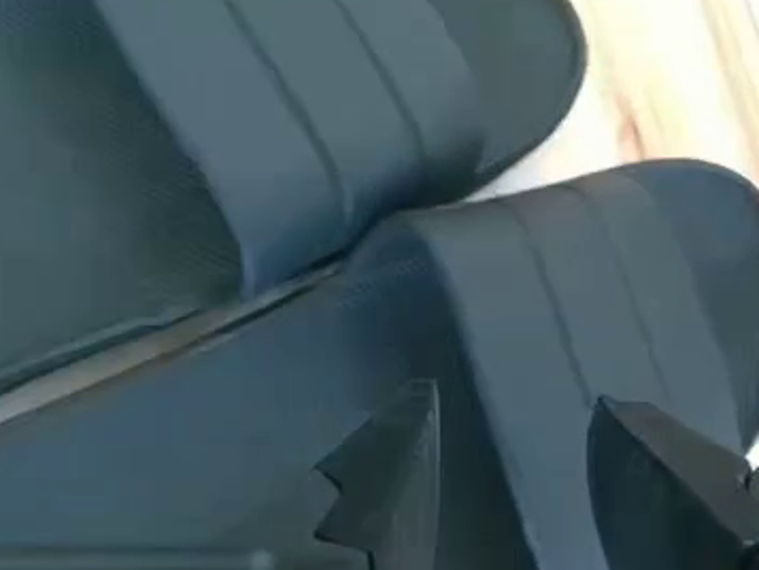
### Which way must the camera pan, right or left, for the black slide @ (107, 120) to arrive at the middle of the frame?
left

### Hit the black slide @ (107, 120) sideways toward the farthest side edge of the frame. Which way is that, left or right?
right

